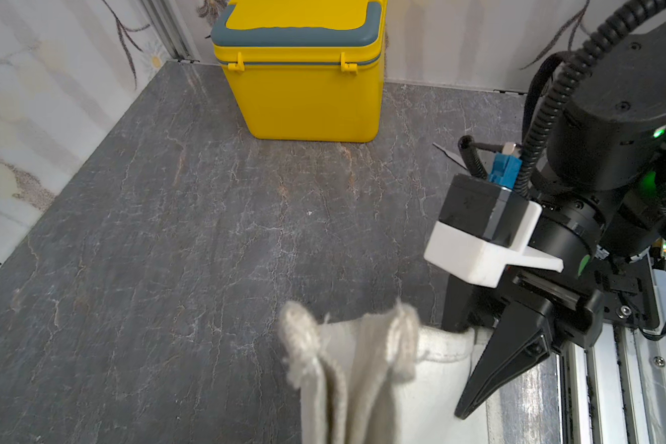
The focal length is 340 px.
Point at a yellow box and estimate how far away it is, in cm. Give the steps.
Pixel: (299, 30)
Edges: (215, 52), (383, 58)
Apparent span = √((383 - 215)² + (58 - 52)²) = 168 px
True span ≈ 19.8 cm
Distance = focal length · true span / apparent span = 340 · 19.8 / 168 = 40.1 cm
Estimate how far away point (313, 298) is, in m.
0.388
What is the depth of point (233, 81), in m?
0.428
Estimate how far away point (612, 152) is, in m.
0.172
